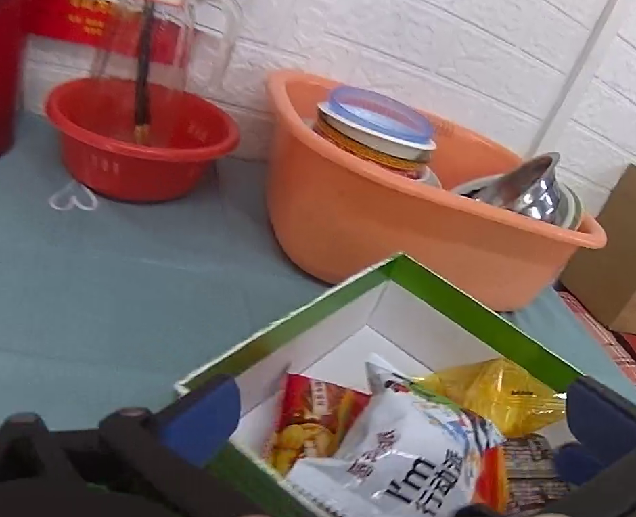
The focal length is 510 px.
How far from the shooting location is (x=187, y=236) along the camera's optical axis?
40.2cm

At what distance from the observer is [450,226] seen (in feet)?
1.187

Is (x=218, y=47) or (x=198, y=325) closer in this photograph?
(x=198, y=325)

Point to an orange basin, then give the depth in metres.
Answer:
(391, 233), 0.366 metres

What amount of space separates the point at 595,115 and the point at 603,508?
2.416ft

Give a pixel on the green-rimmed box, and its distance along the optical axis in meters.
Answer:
[458, 300], 0.334 meters

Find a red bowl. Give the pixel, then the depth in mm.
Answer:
(141,151), 358 mm

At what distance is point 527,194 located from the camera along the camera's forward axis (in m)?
0.387

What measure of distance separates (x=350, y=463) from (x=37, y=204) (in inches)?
12.85

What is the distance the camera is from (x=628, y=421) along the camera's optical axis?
91mm

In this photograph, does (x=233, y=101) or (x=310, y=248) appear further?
(x=233, y=101)

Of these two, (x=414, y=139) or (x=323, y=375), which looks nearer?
(x=323, y=375)

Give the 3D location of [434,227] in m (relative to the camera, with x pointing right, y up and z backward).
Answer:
(0.085, 0.023, -0.362)

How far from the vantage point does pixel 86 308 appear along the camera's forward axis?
297 millimetres

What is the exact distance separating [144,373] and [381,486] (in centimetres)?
16.1

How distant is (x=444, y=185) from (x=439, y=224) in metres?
0.268

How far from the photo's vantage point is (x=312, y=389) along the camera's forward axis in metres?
0.273

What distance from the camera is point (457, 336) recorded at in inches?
13.36

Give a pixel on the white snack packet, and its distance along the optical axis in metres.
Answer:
(411, 463), 0.174 metres

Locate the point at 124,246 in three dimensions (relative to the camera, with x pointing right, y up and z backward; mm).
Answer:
(-147, 9, -361)

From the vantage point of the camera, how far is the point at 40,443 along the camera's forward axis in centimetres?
8.1
